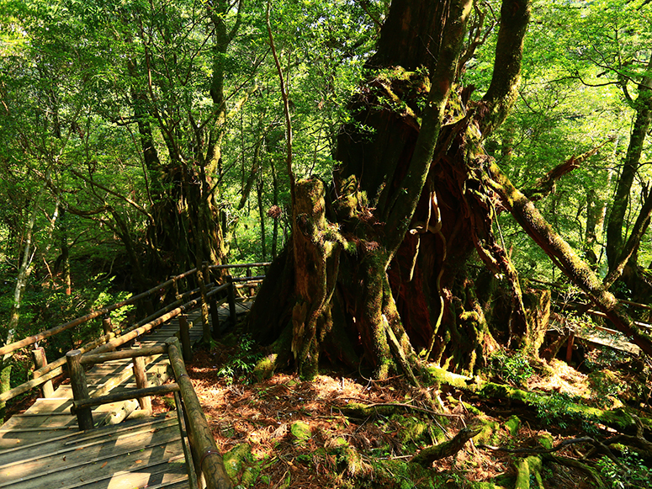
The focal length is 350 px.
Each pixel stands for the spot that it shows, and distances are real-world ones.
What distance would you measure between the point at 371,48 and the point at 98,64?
5.25 meters

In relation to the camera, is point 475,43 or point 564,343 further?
point 564,343

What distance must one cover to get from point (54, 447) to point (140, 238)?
9.69m

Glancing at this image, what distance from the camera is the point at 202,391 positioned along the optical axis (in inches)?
203

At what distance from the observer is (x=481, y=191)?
5.93 meters

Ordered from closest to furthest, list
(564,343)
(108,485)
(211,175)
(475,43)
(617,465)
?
1. (108,485)
2. (617,465)
3. (475,43)
4. (564,343)
5. (211,175)

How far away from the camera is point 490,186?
5.78m

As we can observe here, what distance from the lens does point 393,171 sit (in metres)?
6.26

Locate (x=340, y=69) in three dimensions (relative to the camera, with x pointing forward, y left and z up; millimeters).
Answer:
(5633, -227, 2777)

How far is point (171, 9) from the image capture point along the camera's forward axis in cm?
639

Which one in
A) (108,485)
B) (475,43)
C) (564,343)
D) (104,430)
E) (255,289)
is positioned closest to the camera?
(108,485)

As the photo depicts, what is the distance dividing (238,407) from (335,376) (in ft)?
5.05

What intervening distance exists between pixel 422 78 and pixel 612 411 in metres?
6.17

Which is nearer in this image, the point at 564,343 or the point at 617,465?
the point at 617,465

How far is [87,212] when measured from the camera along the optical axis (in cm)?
852

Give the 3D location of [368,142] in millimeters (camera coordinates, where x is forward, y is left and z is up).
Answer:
(6484, -768, 1859)

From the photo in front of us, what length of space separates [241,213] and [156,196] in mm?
5923

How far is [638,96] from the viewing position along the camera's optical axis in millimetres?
9750

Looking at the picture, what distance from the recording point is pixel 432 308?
21.4 feet

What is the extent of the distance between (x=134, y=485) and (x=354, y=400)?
9.49 feet

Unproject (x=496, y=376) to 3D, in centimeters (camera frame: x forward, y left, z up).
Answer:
(636, -306, -237)

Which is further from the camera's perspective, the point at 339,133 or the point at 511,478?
the point at 339,133

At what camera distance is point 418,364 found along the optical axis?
5.47m
